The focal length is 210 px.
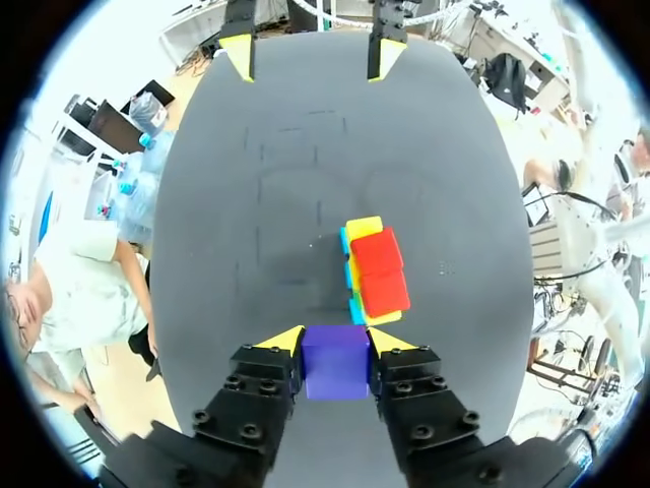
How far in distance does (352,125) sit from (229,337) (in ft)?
1.21

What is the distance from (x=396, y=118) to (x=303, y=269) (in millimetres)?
289

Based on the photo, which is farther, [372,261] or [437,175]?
[437,175]

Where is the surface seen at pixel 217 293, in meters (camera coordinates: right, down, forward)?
(-0.164, 0.063, 0.264)

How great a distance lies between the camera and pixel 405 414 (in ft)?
0.15

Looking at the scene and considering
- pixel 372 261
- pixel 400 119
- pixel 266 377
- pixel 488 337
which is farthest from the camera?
pixel 400 119

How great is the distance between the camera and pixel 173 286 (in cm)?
26.4

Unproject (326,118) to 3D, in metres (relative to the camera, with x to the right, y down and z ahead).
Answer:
(-0.014, -0.212, 0.303)

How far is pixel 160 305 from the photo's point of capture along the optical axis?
259mm

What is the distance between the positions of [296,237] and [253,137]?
188 mm

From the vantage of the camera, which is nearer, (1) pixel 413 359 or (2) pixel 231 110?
(1) pixel 413 359

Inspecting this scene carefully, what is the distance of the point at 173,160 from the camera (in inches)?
11.71

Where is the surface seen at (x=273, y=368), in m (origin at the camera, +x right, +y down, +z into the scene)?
(-0.022, 0.043, 0.066)

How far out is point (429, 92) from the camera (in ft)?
1.04

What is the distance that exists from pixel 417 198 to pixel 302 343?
0.26 metres

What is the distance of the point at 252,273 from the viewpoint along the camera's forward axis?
0.27 metres

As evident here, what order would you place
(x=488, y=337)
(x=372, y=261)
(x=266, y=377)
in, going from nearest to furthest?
(x=266, y=377) → (x=372, y=261) → (x=488, y=337)

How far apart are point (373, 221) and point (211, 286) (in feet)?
0.77

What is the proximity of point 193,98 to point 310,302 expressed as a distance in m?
0.52

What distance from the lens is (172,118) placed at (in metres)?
1.12

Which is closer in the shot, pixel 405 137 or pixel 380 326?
pixel 380 326

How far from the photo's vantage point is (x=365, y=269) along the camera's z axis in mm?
152

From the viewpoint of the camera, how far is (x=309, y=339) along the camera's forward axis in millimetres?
96
